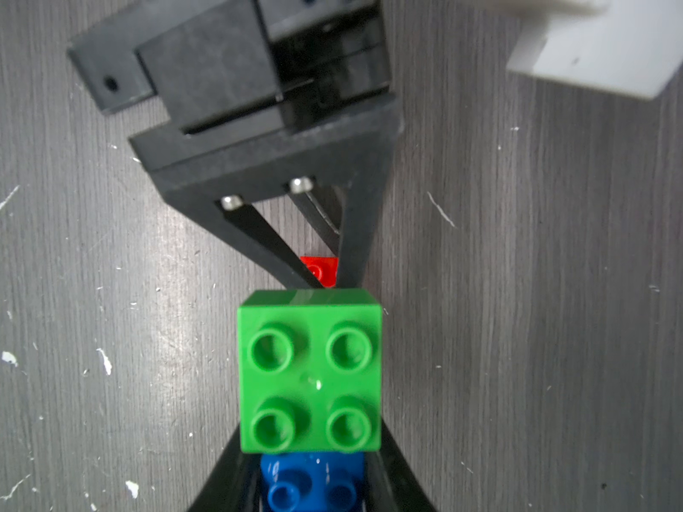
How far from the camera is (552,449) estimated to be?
17.3 centimetres

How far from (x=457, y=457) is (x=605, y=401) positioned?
0.288 ft

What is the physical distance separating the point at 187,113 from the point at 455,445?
19.8 centimetres

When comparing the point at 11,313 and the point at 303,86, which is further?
the point at 11,313

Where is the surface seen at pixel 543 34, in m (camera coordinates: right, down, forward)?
(0.049, -0.050, 0.074)

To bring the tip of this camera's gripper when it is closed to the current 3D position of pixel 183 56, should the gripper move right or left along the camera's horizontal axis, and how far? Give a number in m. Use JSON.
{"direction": "left", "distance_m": 0.027}

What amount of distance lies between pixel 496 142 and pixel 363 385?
0.498ft

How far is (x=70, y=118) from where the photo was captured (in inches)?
6.15

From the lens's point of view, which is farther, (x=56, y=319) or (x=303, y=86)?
(x=56, y=319)

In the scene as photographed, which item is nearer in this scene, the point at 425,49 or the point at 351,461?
the point at 351,461

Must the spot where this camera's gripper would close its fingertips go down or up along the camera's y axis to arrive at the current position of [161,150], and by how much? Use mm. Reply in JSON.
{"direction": "up", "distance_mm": 77}

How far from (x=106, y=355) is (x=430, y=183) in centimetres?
21.2

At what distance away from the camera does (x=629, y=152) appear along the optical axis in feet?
0.55

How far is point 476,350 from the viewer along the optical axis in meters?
0.17

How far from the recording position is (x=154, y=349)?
0.16 meters

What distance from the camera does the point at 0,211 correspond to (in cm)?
15.7

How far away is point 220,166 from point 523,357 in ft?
0.60

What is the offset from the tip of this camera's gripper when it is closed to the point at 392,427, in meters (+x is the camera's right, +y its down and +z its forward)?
(0.035, 0.042, 0.074)

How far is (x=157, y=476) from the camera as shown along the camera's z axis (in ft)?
0.55

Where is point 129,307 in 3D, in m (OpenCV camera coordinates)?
(-0.126, 0.029, 0.162)

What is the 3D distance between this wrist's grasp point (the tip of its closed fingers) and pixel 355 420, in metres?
0.03

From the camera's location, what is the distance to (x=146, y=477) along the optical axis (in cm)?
16.6

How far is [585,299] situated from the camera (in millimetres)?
169

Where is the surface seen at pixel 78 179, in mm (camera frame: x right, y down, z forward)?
(-155, -42, 158)

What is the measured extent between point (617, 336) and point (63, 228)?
0.32 m
